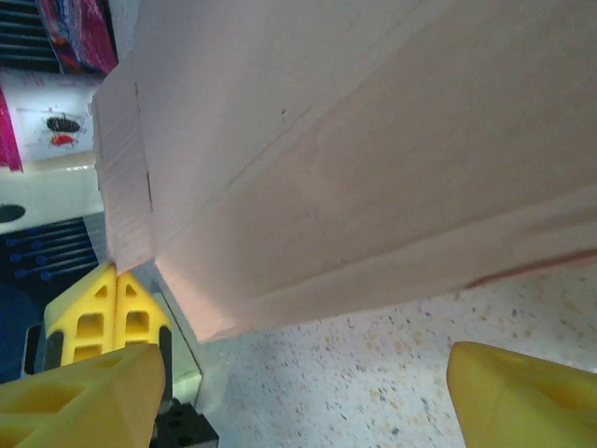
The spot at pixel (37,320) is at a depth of 695 mm.
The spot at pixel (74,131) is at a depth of 324 mm.
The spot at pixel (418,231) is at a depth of 65 mm.
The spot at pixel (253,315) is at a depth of 109 mm.
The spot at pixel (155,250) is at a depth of 146 mm.
